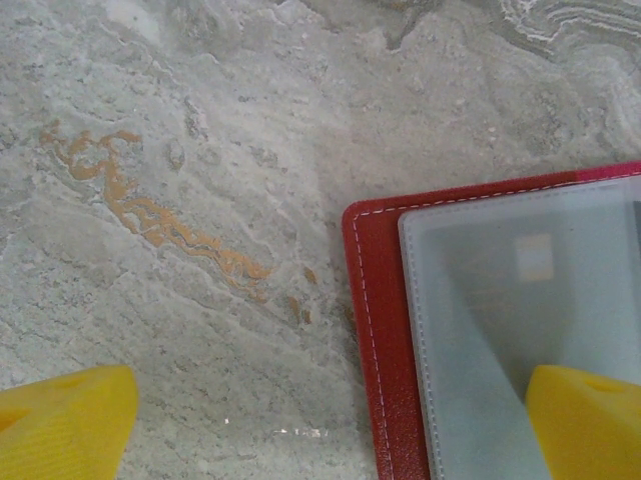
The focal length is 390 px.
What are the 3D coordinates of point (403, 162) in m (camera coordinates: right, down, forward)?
(0.020, -0.020, 0.101)

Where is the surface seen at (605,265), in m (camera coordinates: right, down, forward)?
(0.070, 0.006, 0.097)

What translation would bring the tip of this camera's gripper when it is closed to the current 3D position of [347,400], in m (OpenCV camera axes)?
(0.004, 0.008, 0.011)

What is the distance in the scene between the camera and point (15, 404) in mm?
71

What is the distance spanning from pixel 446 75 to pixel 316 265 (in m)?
0.06

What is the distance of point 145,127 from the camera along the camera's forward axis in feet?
0.34

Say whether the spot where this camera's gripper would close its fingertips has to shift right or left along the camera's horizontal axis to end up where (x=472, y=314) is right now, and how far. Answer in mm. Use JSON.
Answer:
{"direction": "right", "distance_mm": 36}

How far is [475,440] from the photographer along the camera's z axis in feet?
0.34

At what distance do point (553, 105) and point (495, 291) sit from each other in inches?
1.96

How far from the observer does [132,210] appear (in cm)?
10.4

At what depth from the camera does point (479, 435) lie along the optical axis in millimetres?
102

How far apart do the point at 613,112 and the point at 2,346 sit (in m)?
0.17

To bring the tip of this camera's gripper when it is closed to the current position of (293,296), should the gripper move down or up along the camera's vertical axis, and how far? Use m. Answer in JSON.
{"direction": "up", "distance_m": 0.020}

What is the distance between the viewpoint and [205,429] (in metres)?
0.11

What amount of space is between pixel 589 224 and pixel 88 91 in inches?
5.26

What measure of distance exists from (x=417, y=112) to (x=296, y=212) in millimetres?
40

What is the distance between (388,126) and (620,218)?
0.06 metres

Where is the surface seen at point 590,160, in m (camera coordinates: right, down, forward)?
(0.068, -0.021, 0.099)

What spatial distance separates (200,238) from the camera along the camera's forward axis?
0.10 meters

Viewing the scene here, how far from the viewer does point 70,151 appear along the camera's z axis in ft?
0.34

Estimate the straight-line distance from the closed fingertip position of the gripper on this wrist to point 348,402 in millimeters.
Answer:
15

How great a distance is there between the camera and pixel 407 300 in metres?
0.10
